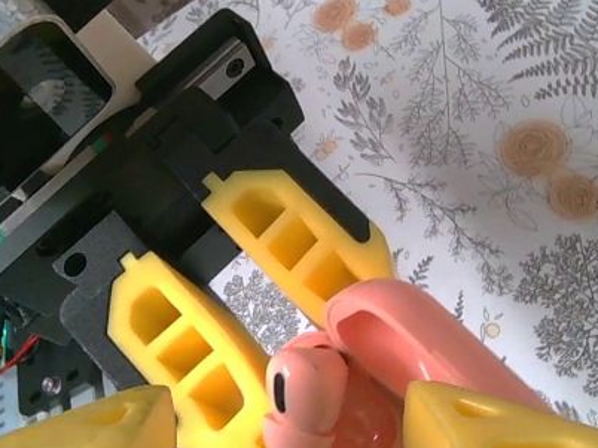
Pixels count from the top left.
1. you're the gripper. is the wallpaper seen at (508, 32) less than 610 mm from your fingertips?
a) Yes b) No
a
